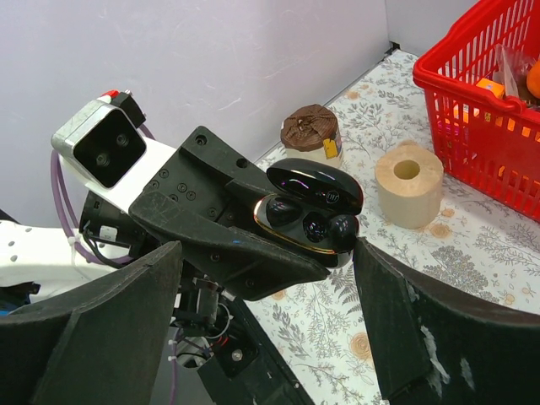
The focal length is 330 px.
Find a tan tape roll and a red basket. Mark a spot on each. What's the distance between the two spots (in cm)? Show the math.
Tan tape roll: pixel (409, 172), depth ≈ 55.6 cm
Red basket: pixel (490, 151), depth ≈ 48.1 cm
Difference in the image plane ≈ 9.2 cm
Depth difference = 55.6 - 48.1 = 7.5 cm
Distance = √(difference in the image plane² + depth difference²) = √(9.2² + 7.5²) = 11.9 cm
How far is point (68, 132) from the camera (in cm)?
19.5
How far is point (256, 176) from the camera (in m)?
0.21
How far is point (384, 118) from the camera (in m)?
0.76
